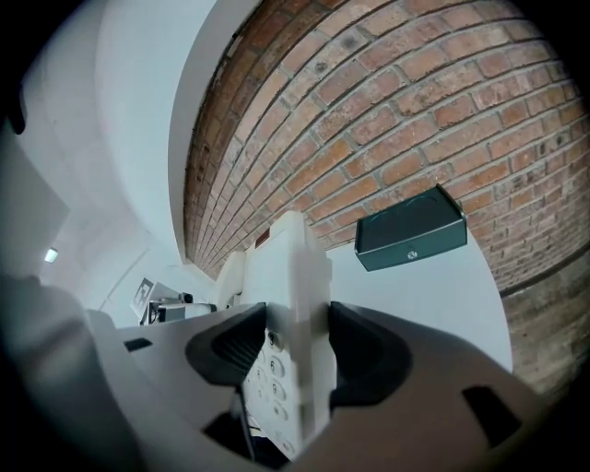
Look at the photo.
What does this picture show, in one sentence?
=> A gripper with dark fingers is at a long white object, with a dark green box on a white surface and a brick wall beyond.
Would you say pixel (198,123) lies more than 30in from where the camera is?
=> Nope
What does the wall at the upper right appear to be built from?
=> Reddish-brown bricks
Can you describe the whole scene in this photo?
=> A wide, fisheye view from a gripper shows its two dark fingers around a long white object with round markings along its side. Behind it, a dark green box sits on a white surface next to a brick wall. Other white surfaces curve around the left side, where a small bright light is visible.
